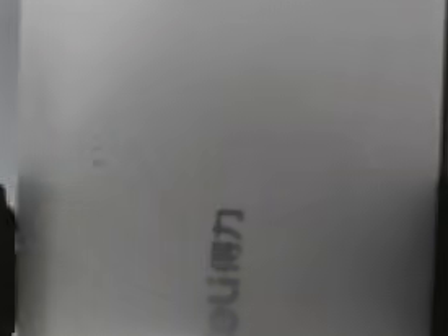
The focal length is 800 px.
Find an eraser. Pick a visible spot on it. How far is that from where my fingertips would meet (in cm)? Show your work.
Where the fingertips would meet: at (219, 236), depth: about 12.1 cm
Eraser: at (230, 82), depth: about 10.8 cm
Ahead = object depth - fingertip depth = 10.8 - 12.1 = -1.3 cm
Right of the fingertips: about 0.2 cm
Down from the fingertips: about -2.4 cm
Distance = sqrt(ahead^2 + right^2 + down^2) = sqrt((-1.3)^2 + 0.2^2 + (-2.4)^2) = 2.7 cm
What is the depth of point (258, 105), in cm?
10.8
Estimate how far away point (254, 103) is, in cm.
10.8
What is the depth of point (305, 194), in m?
0.11
